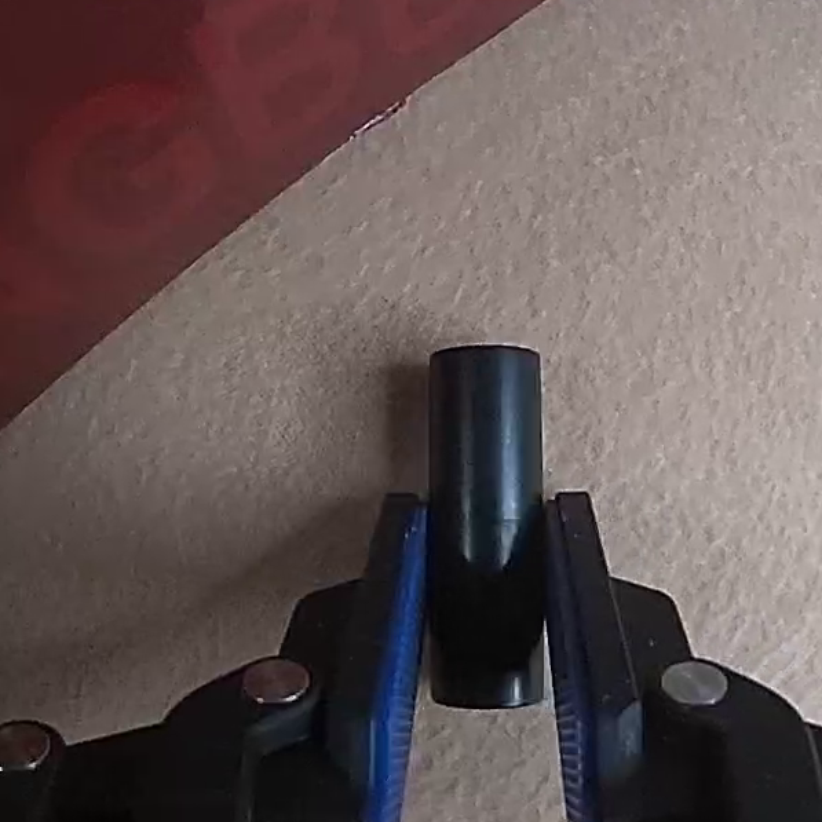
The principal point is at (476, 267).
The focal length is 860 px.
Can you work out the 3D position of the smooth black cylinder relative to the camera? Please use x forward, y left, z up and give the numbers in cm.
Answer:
(11.1, 0.0, -2.9)
